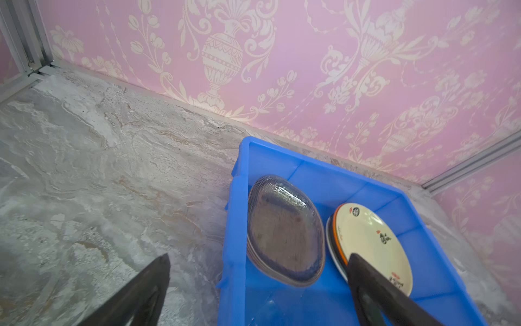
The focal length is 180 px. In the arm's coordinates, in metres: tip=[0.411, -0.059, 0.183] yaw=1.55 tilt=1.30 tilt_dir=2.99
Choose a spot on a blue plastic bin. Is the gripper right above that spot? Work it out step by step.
Blue plastic bin: pixel (257, 300)
Spot straight below the gripper: (194, 314)
Offset right in the image ≈ 0.075 m
Offset up in the image ≈ 0.018 m
Image right, in the arm's axes = (cos(yaw), sin(yaw)) = (cos(1.55), sin(1.55)) = (0.021, 1.000)
Image up, in the arm's axes = (-sin(yaw), cos(yaw)) = (-1.000, 0.021)
Move = offset right × image right + offset up × image up = 0.075 × (0.021, 1.000) + 0.018 × (-1.000, 0.021) = (-0.016, 0.075) m
Target = tip + move = (0.411, -0.059) + (-0.016, 0.075) = (0.395, 0.016) m
Length of the move = √((-0.016)² + 0.075²) = 0.077 m
Lined up (within 0.02 m)? 0.077 ≥ 0.02, so no
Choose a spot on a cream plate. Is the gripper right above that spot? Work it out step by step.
Cream plate: pixel (364, 235)
Spot straight below the gripper: (194, 314)
Offset right in the image ≈ 0.282 m
Offset up in the image ≈ 0.122 m
Image right, in the arm's axes = (cos(yaw), sin(yaw)) = (cos(1.55), sin(1.55)) = (0.021, 1.000)
Image up, in the arm's axes = (-sin(yaw), cos(yaw)) = (-1.000, 0.021)
Move = offset right × image right + offset up × image up = 0.282 × (0.021, 1.000) + 0.122 × (-1.000, 0.021) = (-0.116, 0.285) m
Target = tip + move = (0.411, -0.059) + (-0.116, 0.285) = (0.295, 0.226) m
Length of the move = √((-0.116)² + 0.285²) = 0.308 m
Lined up (within 0.02 m)? 0.308 ≥ 0.02, so no
